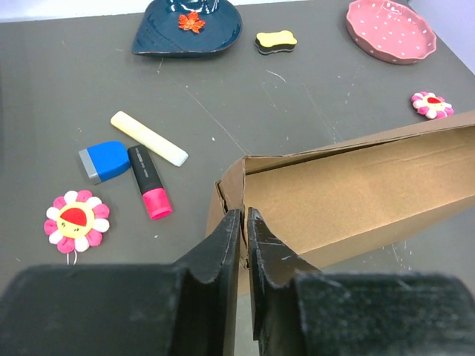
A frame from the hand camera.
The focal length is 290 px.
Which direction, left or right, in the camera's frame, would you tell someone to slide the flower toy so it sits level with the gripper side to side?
right
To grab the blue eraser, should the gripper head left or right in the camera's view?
left
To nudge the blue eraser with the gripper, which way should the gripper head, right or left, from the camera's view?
left
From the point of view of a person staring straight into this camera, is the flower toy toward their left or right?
right
